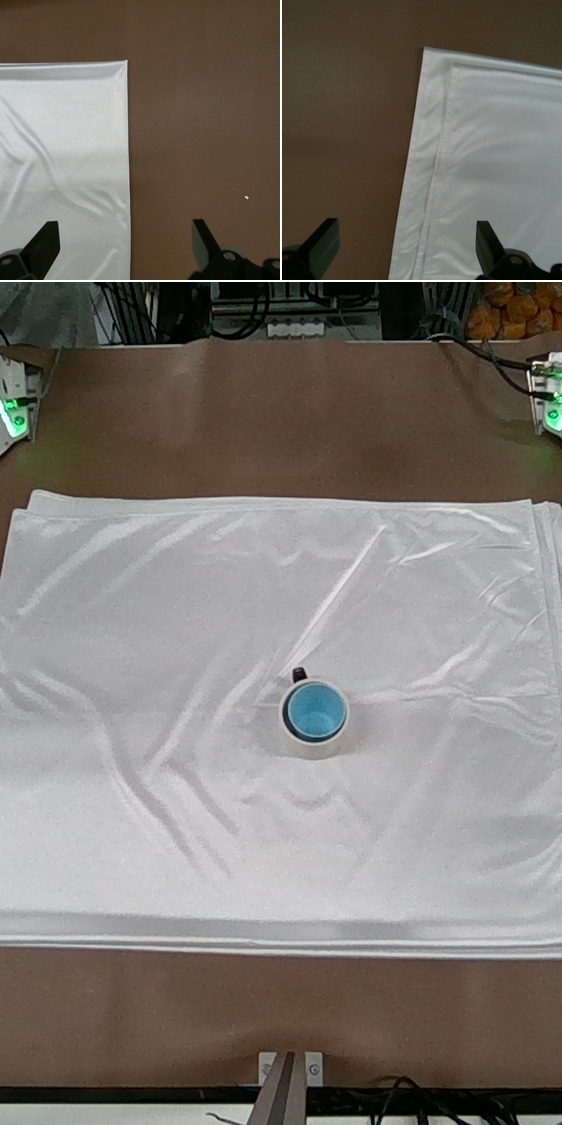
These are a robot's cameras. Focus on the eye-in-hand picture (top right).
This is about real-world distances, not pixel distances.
Question: Measure how far the point at (320, 127) and the point at (470, 113) are from each other. Roughly is fine. Don't use digits.
Answer: Twenty-two centimetres

Question: How much distance separates the camera from the cloth at pixel (517, 153)? Roughly is fine. Don't use digits.
Answer: Thirty-seven centimetres

Question: What's the 3D distance the cloth at pixel (517, 153) to the point at (311, 183)? Roughly is fine. Don't use digits.
Answer: Thirty-three centimetres

